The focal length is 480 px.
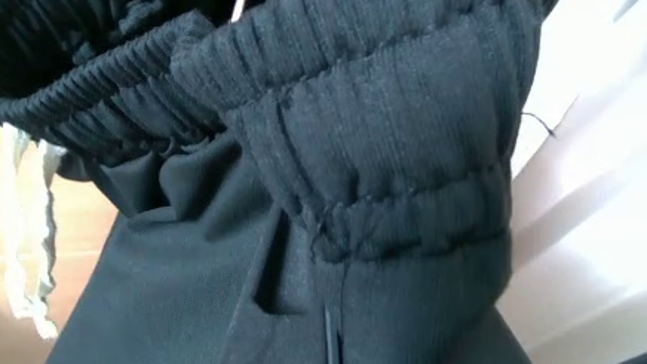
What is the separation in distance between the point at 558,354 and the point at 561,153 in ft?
1.040

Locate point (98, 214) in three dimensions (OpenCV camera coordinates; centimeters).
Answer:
(-59.7, 8.6, 125.0)

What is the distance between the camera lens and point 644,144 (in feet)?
2.173

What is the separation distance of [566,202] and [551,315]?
0.185 meters

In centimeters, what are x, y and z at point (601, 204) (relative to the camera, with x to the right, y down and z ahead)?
(38.7, 3.1, 67.7)

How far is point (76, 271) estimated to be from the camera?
1148 millimetres

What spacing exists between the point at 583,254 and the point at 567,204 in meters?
0.088

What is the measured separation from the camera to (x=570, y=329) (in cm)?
76.6

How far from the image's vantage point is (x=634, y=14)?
638 millimetres

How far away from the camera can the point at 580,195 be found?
0.743 metres

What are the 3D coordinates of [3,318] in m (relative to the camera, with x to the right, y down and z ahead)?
(-0.693, 0.296, 1.008)

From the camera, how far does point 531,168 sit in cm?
79.9

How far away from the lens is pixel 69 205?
1.232 metres

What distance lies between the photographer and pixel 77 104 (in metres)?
0.132

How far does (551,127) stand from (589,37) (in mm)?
130

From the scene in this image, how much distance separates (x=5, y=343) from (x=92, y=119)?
43.53 inches

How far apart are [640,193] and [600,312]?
20.1 centimetres

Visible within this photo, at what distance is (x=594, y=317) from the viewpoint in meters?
0.733
